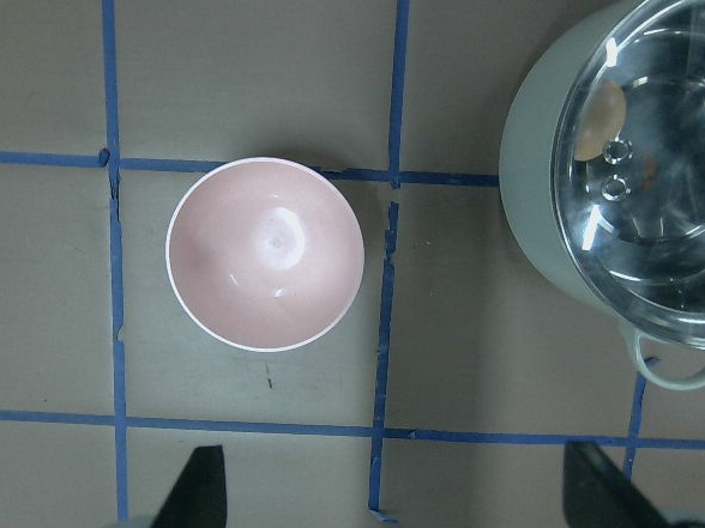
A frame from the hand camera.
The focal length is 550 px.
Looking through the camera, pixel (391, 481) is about 0.532 meters away.
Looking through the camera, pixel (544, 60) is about 0.407 meters away.
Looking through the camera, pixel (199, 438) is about 0.522 meters away.
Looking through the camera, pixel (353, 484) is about 0.532 meters away.
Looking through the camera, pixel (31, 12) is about 0.445 meters away.
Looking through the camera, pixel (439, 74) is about 0.457 meters away.
